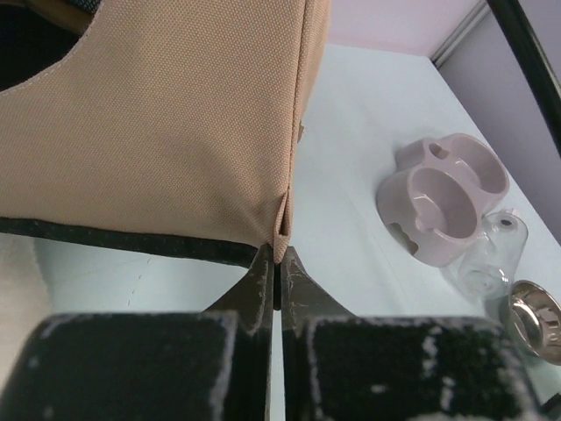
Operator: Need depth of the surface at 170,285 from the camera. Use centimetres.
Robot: 34.7 cm
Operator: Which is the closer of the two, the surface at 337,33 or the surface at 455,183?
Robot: The surface at 455,183
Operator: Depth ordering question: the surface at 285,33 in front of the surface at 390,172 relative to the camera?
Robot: Yes
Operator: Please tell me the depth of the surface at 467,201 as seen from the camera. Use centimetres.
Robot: 54.0 cm
